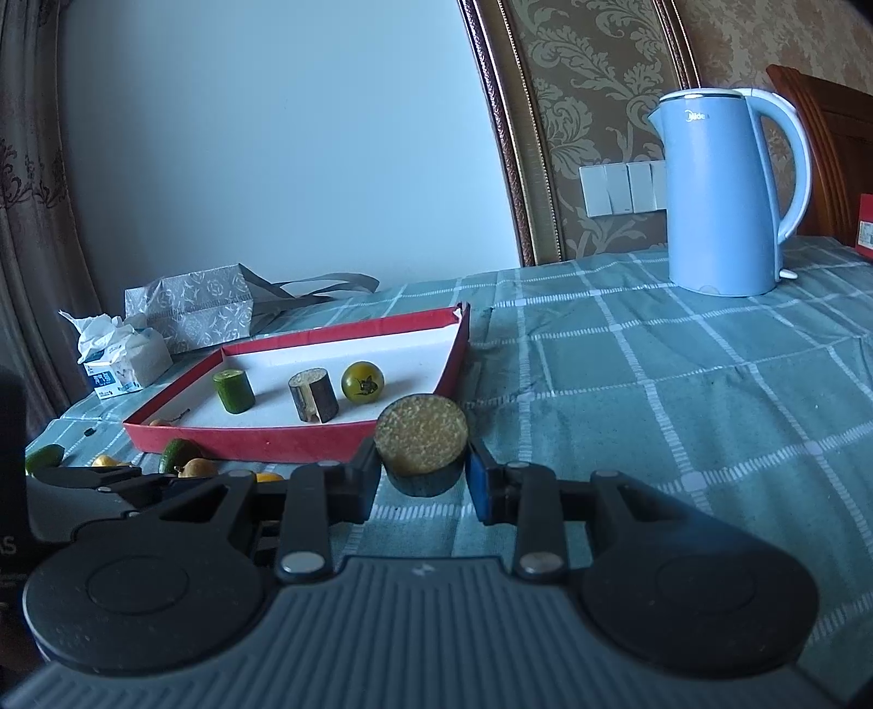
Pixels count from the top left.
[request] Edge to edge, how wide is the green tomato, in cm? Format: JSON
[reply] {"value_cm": 3.4}
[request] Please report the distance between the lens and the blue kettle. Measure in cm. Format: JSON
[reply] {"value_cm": 33.4}
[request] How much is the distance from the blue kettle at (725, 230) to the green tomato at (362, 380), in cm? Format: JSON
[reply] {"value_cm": 40.5}
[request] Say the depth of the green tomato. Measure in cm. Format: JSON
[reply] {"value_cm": 31.6}
